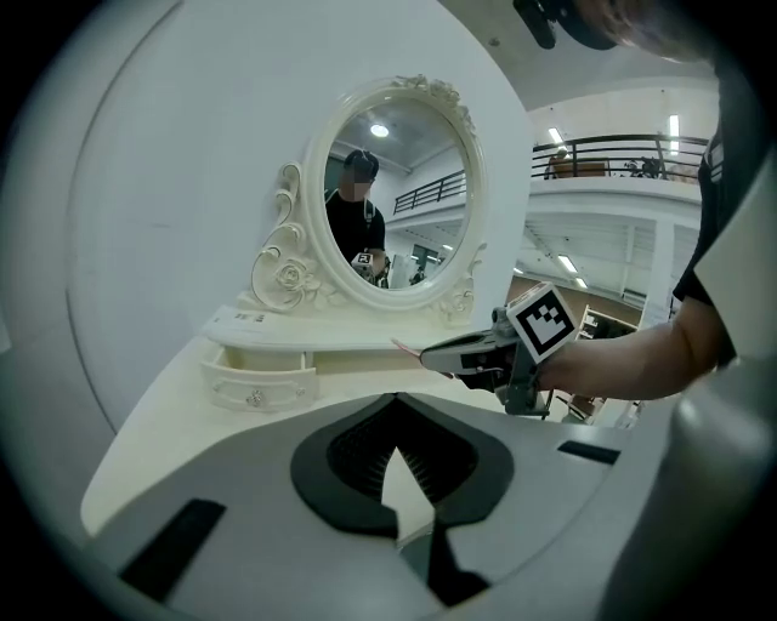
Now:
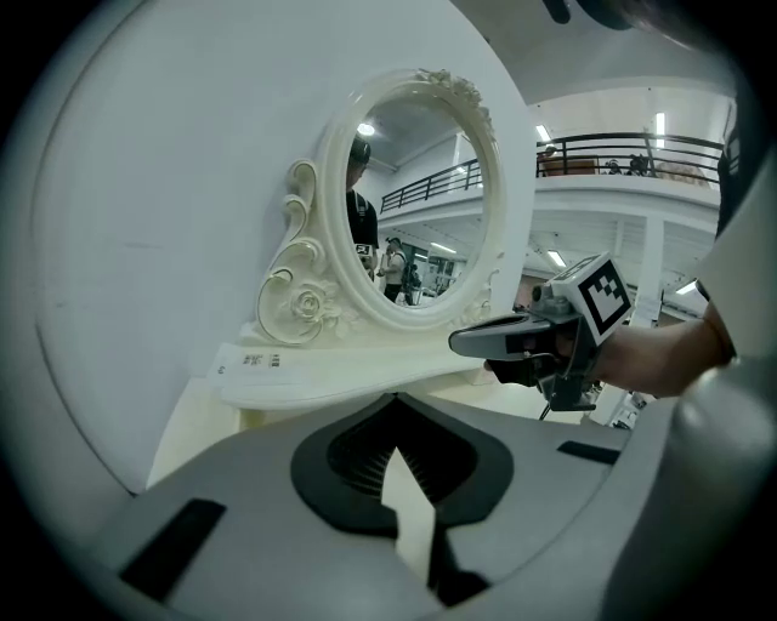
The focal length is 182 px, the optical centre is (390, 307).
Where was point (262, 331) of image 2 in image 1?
[255, 298]
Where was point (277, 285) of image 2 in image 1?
[268, 260]
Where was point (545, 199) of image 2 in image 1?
[554, 202]
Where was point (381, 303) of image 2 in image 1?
[357, 282]
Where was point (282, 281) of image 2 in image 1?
[271, 257]
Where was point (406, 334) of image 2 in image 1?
[380, 312]
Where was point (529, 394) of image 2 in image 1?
hidden
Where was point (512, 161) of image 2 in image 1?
[500, 157]
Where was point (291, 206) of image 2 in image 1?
[281, 198]
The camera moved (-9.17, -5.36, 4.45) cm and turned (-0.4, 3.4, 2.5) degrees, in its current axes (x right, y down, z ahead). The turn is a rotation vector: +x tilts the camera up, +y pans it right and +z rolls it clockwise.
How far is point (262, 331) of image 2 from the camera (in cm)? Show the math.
In image 1: (255, 298)
Lens distortion: too large to triangulate
Depth: about 27.6 cm
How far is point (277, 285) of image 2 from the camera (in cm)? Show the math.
In image 1: (268, 260)
Lens distortion: too large to triangulate
Depth: about 27.3 cm
